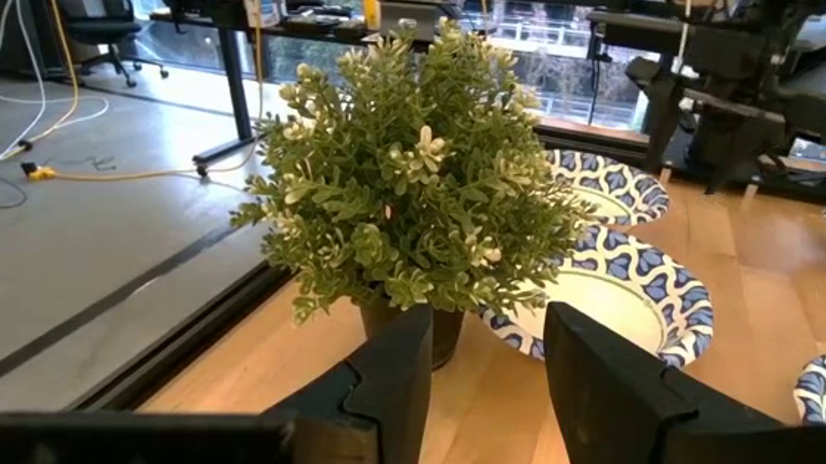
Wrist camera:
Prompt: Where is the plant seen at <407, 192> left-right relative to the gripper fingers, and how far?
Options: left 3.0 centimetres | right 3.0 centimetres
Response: left 3.0 centimetres

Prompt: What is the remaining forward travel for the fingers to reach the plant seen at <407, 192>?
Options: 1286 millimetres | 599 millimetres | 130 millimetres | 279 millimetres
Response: 130 millimetres

